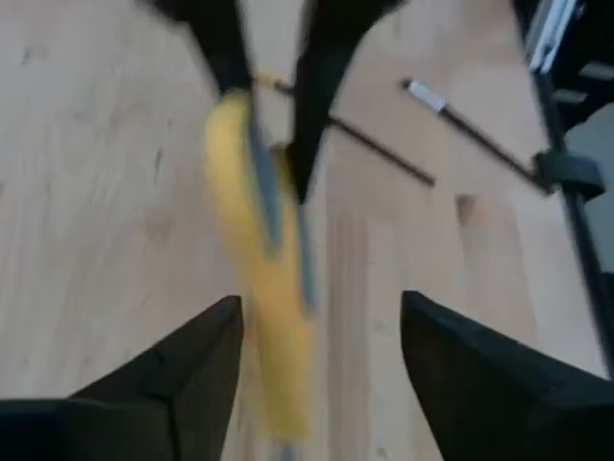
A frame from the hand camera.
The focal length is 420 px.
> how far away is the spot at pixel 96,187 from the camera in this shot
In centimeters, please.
I'd estimate 23.1 centimeters.
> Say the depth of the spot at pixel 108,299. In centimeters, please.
Its depth is about 21.0 centimeters.
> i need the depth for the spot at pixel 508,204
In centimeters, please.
30.5 centimeters.
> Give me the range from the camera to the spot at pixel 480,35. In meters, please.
0.375 meters, roughly.
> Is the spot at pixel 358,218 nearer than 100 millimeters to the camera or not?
Nope.
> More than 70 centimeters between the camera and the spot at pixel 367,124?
Nope.
